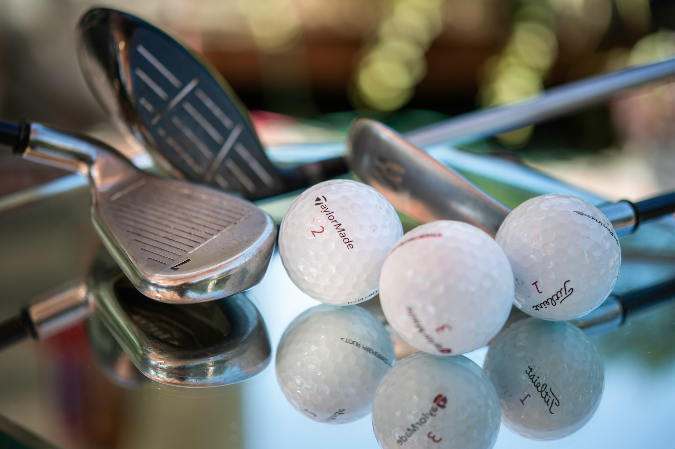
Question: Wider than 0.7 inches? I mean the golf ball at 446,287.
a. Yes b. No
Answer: a

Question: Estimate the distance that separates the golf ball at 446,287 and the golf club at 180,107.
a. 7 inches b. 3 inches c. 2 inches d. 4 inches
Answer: a

